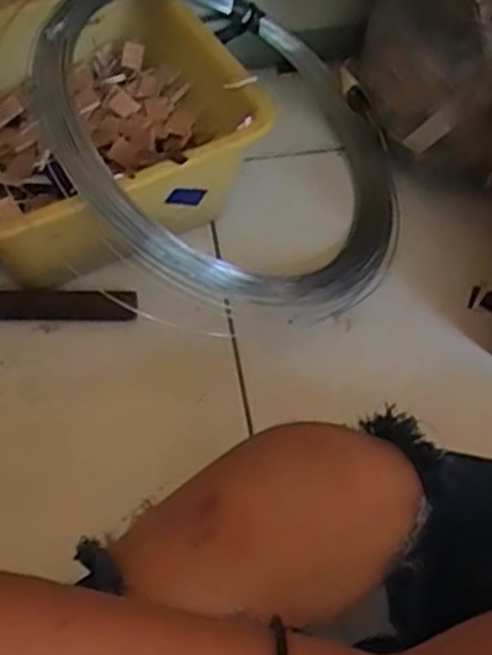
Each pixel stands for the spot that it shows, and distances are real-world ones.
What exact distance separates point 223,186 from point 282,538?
0.368m

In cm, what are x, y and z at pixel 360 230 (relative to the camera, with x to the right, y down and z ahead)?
(10.2, -8.7, 68.4)

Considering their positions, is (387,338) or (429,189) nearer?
(387,338)

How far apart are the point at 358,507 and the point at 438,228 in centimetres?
38.1

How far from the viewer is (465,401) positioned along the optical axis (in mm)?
608

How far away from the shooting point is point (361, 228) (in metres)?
0.685

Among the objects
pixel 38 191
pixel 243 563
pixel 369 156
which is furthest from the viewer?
pixel 369 156

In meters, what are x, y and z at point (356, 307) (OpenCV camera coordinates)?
(0.094, -0.017, 0.649)

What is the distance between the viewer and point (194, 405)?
1.953 ft

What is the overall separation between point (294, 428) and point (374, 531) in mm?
75

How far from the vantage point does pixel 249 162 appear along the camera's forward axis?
76.9cm

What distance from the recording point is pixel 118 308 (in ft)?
2.056

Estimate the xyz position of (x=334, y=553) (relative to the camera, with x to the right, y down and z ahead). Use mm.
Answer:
(43, 110, 370)

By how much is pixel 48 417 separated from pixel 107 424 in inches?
1.87

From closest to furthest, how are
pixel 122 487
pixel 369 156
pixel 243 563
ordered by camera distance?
pixel 243 563, pixel 122 487, pixel 369 156

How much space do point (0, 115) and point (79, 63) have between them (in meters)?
0.095

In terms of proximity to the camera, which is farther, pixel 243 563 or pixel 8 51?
pixel 8 51

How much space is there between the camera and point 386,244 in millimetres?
686

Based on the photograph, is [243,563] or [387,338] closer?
[243,563]

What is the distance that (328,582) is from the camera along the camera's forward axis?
0.365 metres

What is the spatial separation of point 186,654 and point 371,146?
56.0cm

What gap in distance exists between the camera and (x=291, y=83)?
0.816 meters

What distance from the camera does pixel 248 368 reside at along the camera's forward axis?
0.611m
